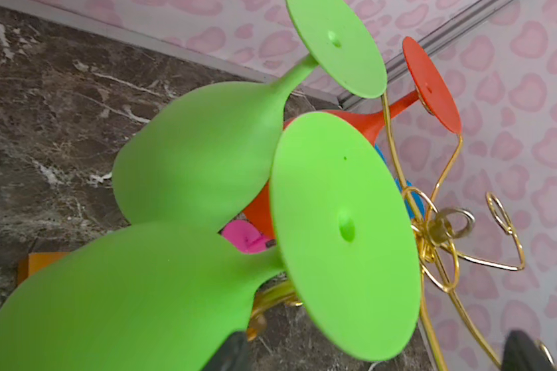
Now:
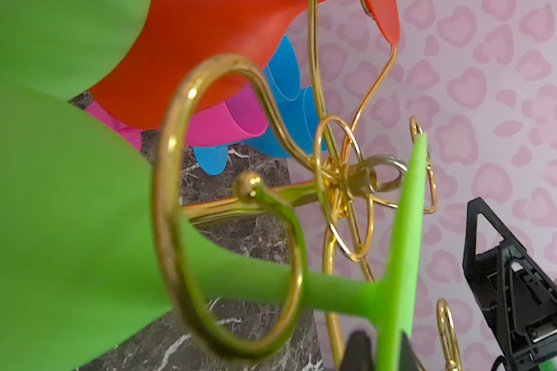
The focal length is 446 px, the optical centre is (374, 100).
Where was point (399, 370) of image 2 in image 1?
on the gripper
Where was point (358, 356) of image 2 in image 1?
on the gripper
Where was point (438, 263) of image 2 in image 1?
out of view
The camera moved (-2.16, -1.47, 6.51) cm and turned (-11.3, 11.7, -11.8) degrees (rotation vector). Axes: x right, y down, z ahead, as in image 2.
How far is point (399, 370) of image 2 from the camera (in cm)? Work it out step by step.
Match in image 1: it moves with the camera, so can't triangulate
Estimated depth ≈ 7.9 cm
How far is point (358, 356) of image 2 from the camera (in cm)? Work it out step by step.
Match in image 1: it moves with the camera, so can't triangulate
Estimated depth ≈ 8.4 cm
